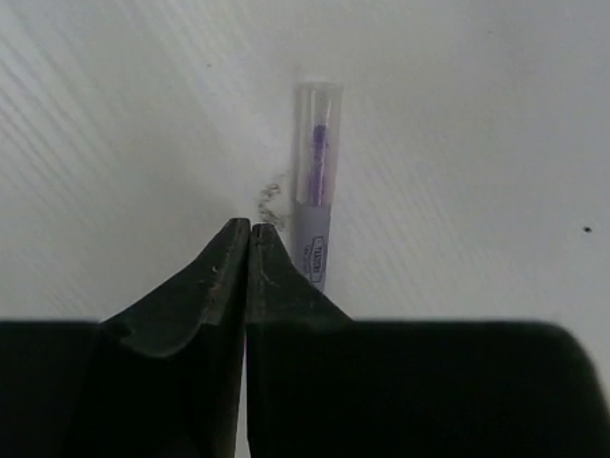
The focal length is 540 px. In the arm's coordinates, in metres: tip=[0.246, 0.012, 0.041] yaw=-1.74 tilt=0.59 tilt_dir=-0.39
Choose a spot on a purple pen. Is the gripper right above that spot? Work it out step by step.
Purple pen: at (318, 96)
Going straight down, the gripper lands at: (240, 194)
Offset right in the image ≈ 0.025 m
Offset up in the image ≈ 0.033 m
Image right, in the arm's axes = (cos(yaw), sin(yaw)) = (cos(-1.74), sin(-1.74)) = (-0.168, -0.986)
Image up, in the arm's axes = (-sin(yaw), cos(yaw)) = (0.986, -0.168)
Move = offset right × image right + offset up × image up = 0.025 × (-0.168, -0.986) + 0.033 × (0.986, -0.168) = (0.028, -0.030) m
Target = tip + move = (0.246, 0.012) + (0.028, -0.030) = (0.274, -0.018) m
Distance to move = √(0.028² + (-0.030)²) = 0.041 m
Lined up (within 0.02 m)? 0.041 ≥ 0.02, so no
